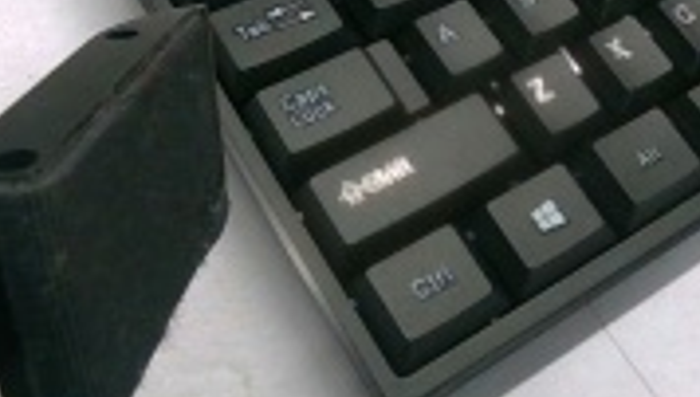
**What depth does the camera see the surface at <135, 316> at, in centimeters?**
about 9.0 cm

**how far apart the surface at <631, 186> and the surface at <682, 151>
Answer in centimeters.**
about 1.4 cm

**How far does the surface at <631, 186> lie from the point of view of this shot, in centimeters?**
about 14.8 cm

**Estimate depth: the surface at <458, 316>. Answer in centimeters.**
about 13.8 cm

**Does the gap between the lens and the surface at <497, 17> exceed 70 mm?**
yes

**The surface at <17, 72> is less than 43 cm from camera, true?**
yes

